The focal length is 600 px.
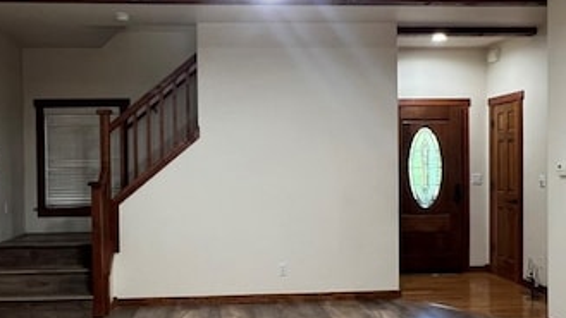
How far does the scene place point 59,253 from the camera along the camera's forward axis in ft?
18.6

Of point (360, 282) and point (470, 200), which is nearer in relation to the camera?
point (360, 282)

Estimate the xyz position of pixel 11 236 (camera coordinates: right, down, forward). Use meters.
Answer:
(-2.93, 0.84, 6.33)

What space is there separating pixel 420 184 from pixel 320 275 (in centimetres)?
223

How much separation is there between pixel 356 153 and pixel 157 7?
2.34 m

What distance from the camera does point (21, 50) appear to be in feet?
22.2

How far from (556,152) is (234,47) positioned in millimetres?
2999

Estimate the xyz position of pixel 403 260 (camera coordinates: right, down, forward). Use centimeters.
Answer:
(148, 126, 741)

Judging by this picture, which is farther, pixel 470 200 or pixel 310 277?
pixel 470 200

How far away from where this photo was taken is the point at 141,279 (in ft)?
18.6

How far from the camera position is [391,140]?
19.7ft

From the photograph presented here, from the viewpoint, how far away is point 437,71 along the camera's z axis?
7468 mm

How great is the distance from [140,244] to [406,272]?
3.41m

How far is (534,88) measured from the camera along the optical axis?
21.3 feet

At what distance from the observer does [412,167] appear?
7.48 meters

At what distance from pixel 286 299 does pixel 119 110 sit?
9.61ft

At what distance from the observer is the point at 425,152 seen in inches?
295

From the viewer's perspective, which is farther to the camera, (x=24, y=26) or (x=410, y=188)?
(x=410, y=188)

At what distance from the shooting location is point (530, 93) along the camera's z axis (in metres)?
6.56

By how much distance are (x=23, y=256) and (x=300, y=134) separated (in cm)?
293

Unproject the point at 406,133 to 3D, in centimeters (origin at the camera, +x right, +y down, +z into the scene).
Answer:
(152, -31, 744)
